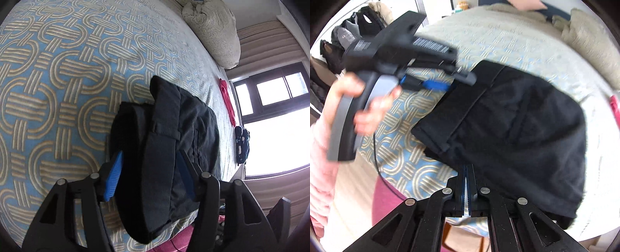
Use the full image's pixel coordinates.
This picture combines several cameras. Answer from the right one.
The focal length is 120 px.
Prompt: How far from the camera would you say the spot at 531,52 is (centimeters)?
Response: That's 24.3 cm.

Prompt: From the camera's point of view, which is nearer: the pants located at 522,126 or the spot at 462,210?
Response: The spot at 462,210 is in front.

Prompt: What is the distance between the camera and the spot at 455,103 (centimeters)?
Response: That's 17.2 cm.

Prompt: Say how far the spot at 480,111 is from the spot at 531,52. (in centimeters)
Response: Best guess: 27.4 cm.

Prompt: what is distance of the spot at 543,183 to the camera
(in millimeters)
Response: Close to 125 mm.

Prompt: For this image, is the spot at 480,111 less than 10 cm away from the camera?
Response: no

